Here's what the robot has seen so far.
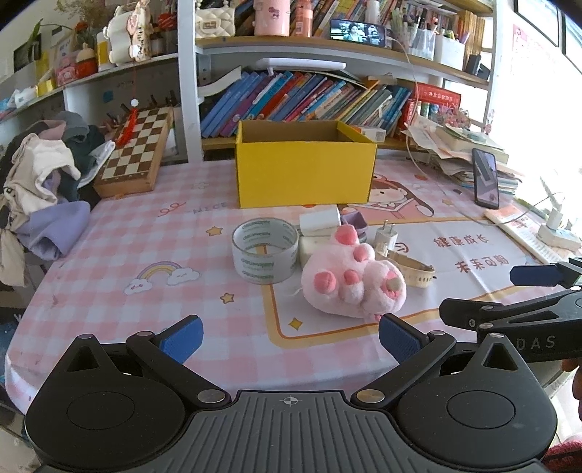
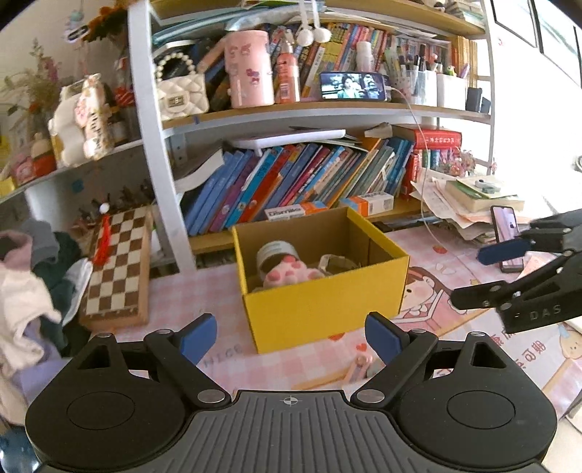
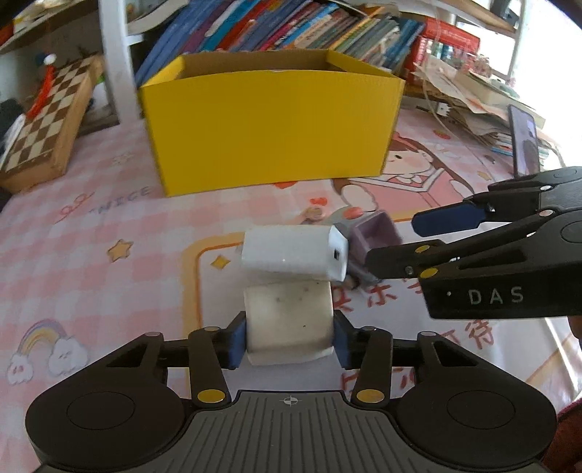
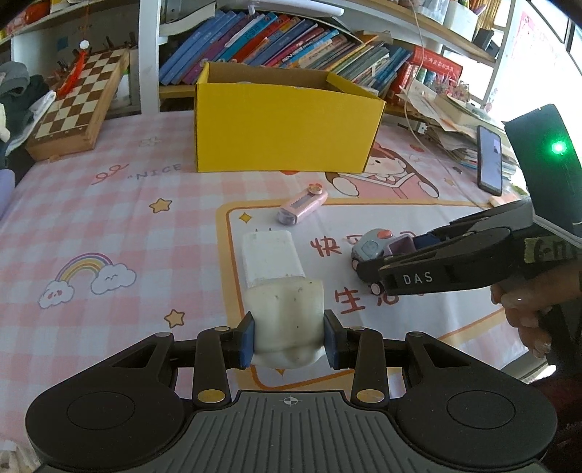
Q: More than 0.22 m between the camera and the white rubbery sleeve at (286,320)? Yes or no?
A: No.
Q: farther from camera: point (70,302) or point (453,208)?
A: Point (453,208).
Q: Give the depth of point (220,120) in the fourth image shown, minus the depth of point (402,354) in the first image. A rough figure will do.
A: 0.17 m.
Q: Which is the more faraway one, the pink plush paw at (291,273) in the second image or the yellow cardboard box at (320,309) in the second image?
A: The pink plush paw.
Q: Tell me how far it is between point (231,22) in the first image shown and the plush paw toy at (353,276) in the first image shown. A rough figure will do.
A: Approximately 0.65 m.
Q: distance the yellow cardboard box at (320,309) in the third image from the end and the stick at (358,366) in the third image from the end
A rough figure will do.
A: Approximately 0.09 m.
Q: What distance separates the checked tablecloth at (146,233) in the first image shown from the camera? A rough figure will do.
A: Approximately 0.40 m.
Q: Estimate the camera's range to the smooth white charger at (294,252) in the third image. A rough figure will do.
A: Approximately 0.14 m.
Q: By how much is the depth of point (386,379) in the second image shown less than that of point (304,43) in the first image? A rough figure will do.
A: 0.47 m.
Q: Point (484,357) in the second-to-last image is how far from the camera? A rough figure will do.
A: Approximately 0.15 m.
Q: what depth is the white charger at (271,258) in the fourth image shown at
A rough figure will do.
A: Approximately 0.21 m.
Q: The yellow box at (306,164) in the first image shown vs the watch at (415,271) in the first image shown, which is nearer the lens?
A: The watch.
